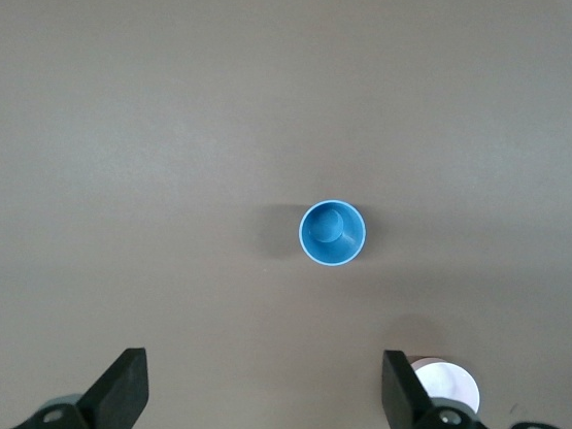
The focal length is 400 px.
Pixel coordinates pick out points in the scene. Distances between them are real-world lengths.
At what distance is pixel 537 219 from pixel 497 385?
269 mm

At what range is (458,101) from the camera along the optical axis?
0.594 meters

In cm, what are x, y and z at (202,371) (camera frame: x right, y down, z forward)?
(-13.2, 24.8, 62.3)

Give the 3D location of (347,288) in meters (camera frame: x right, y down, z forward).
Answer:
(0.095, 0.114, 0.613)

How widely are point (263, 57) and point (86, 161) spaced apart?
1.012 feet

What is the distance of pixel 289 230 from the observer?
1.996 feet

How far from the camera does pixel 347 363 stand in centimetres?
62.0

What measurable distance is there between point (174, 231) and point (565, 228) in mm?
599

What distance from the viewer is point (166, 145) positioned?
602 mm

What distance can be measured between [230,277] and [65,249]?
0.258 m

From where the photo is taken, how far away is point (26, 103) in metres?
0.600

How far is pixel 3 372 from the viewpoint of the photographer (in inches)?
24.66

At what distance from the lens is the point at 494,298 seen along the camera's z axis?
2.007ft

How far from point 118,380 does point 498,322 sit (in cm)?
63.3

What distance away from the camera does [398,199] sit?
0.604 meters

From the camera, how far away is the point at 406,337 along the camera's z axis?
2.024ft

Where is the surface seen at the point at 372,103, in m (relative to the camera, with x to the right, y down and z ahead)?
(0.129, -0.164, 0.595)

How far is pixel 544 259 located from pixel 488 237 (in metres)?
0.096
